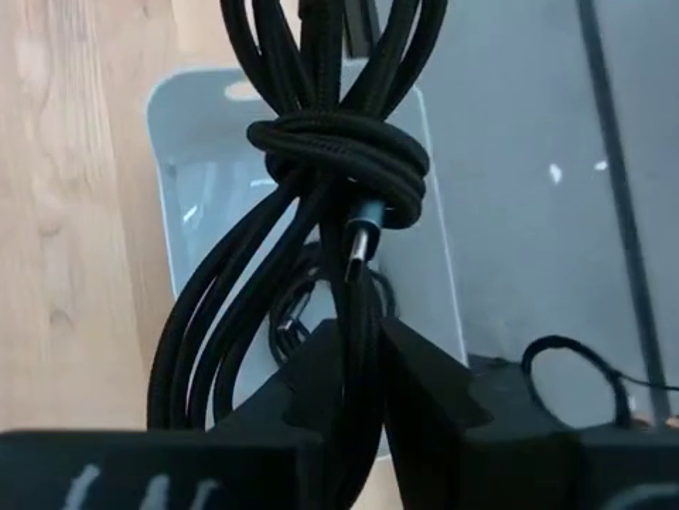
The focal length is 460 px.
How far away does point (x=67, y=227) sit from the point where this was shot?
25.7 cm.
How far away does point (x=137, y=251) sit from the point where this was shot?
26.7 cm.
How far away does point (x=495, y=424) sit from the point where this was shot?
6.0 cm.
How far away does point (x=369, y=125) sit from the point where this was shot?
9.1 cm.
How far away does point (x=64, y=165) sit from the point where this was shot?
26.0 cm.
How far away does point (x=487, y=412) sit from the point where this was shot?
6.3 cm.
